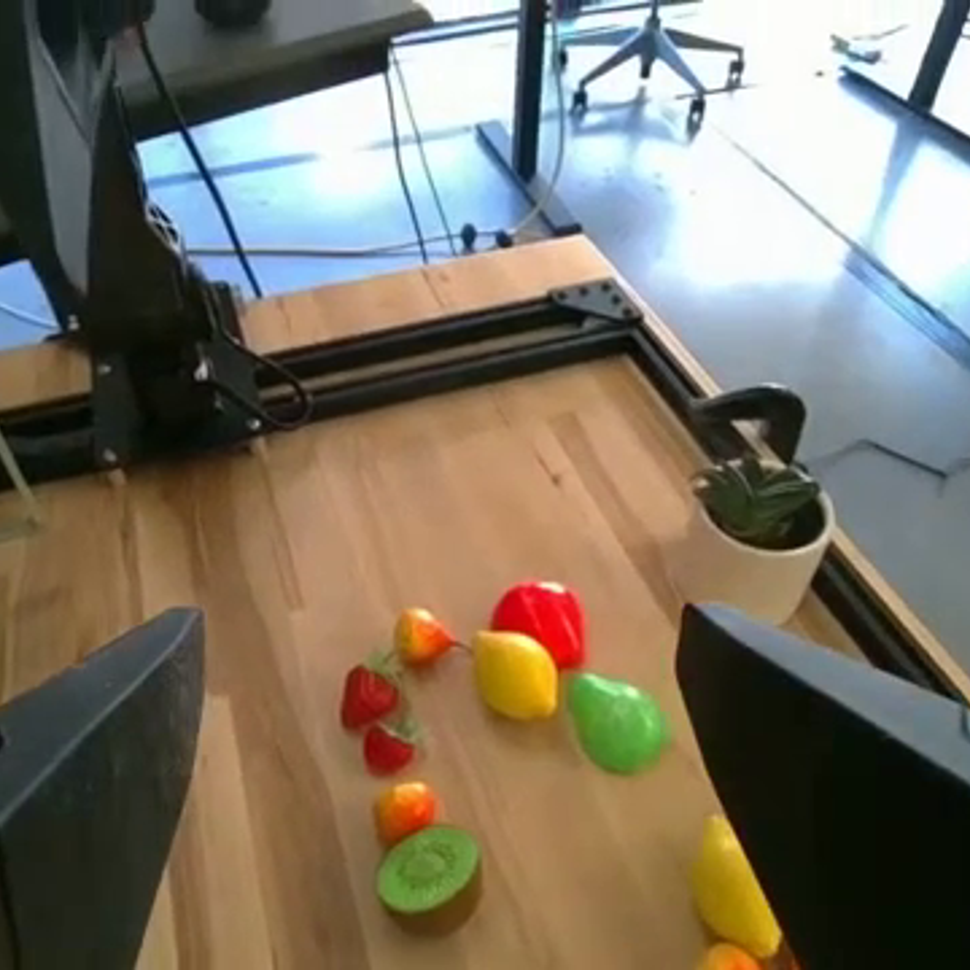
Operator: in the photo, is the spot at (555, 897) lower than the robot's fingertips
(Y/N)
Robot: Y.
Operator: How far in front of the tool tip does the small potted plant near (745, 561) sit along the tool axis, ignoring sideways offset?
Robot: Looks like 13.4 inches.
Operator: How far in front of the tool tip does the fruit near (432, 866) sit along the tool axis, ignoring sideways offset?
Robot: Looks like 8.7 inches.
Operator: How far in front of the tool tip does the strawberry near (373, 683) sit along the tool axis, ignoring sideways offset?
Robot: Looks like 12.5 inches.
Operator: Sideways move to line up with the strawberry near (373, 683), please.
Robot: 0.5 inches left, roughly.
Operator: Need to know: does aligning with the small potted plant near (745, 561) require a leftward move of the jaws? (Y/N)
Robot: N
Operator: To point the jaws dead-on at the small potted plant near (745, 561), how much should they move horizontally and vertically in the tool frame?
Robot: Move the gripper 7.6 inches right and 6.0 inches down.
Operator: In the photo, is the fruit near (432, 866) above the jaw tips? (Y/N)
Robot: N.
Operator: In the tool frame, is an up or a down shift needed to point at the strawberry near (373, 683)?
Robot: To aim directly at the strawberry near (373, 683), the end effector must shift, in its own frame, down.
